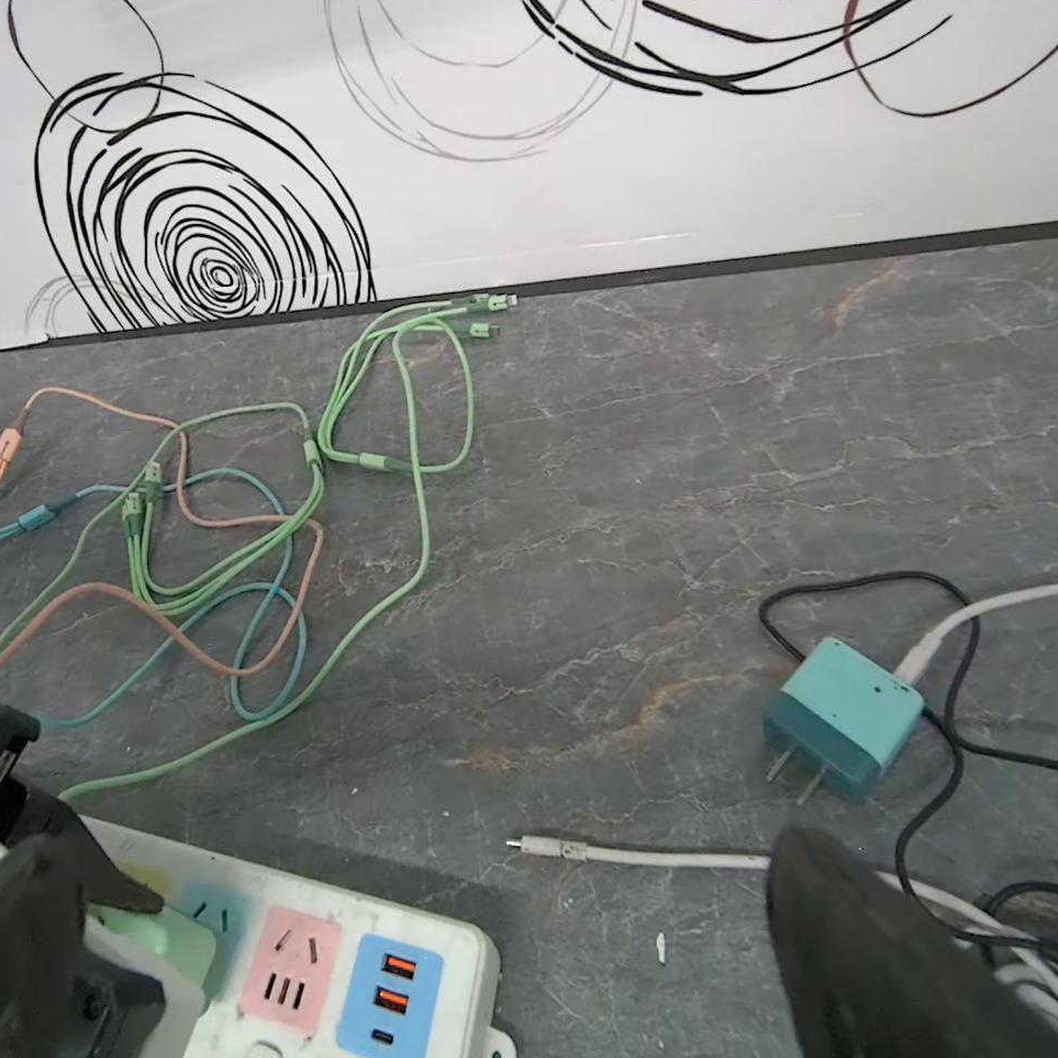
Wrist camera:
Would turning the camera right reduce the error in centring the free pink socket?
no

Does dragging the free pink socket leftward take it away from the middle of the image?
yes

